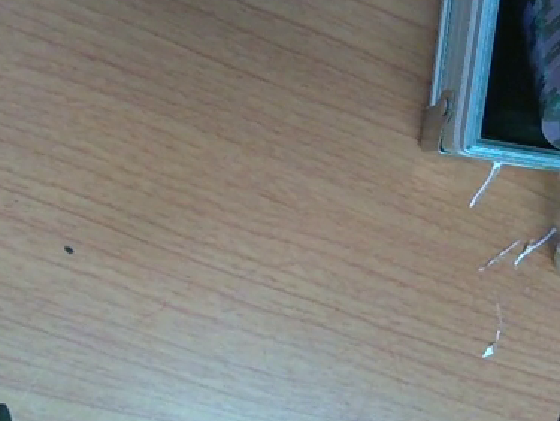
<question>Is the separation between the spot at pixel column 383, row 5 and the camera under 4.1 inches? (Y/N)</question>
<answer>N.</answer>
<question>Give me the range from the camera to the spot at pixel column 359, row 14.</question>
<answer>7.4 inches.</answer>
<question>How far does the spot at pixel column 311, row 164 lie from the point of view of this shot?</question>
<answer>7.4 inches.</answer>
<question>How far back from the lens is the spot at pixel column 438, row 144?</question>
<answer>7.6 inches.</answer>
<question>What depth would a depth sensor at the camera report for the spot at pixel column 197, row 124?</question>
<answer>7.1 inches.</answer>
<question>Looking at this photo, what's the depth of the spot at pixel column 356, row 248?</question>
<answer>7.6 inches.</answer>
<question>Find the depth of the spot at pixel column 366, row 17.</question>
<answer>7.4 inches.</answer>
